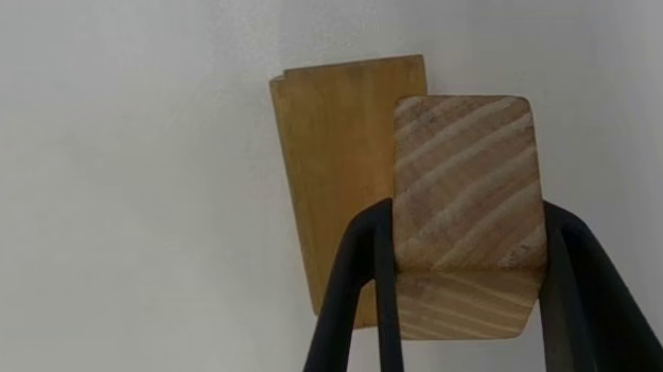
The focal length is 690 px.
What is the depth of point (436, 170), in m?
0.116
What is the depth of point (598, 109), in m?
0.190
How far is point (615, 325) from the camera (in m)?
0.099
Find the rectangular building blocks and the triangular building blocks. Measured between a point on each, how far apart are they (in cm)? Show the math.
Rectangular building blocks: at (343, 171), depth ≈ 15.7 cm
Triangular building blocks: at (465, 212), depth ≈ 11.3 cm
Difference in the image plane ≈ 2.8 cm
Depth difference = 15.7 − 11.3 = 4.4 cm
Distance = √(difference in the image plane² + depth difference²) = √(2.8² + 4.4²) = 5.2 cm
